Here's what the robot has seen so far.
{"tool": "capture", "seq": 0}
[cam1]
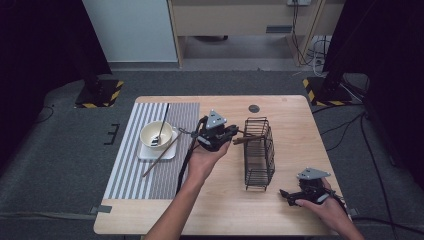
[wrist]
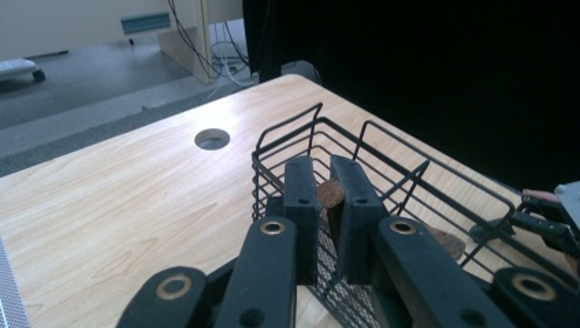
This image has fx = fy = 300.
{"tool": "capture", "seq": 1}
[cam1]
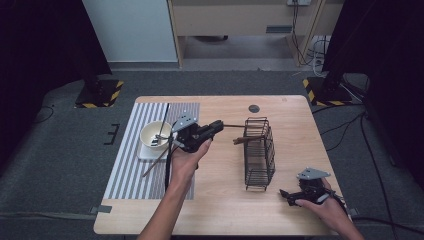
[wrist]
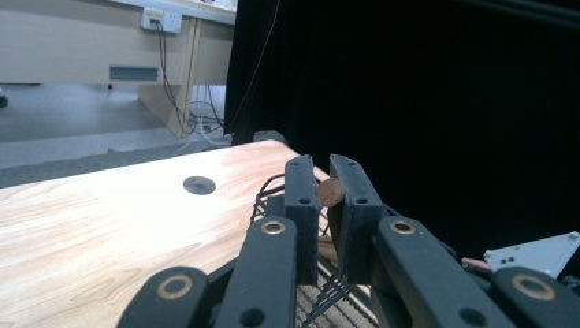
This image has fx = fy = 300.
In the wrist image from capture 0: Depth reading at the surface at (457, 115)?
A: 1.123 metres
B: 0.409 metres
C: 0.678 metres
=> A
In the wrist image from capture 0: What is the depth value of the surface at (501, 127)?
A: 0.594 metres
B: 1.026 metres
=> B
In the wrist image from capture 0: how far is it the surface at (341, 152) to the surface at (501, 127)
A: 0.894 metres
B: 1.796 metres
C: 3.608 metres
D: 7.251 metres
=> A
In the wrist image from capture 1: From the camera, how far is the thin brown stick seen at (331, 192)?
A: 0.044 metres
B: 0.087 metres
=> B
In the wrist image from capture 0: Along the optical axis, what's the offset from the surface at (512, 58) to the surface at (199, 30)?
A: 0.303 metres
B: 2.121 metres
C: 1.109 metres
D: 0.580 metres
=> D
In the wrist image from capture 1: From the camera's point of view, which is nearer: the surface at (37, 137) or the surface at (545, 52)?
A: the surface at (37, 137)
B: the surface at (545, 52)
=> B
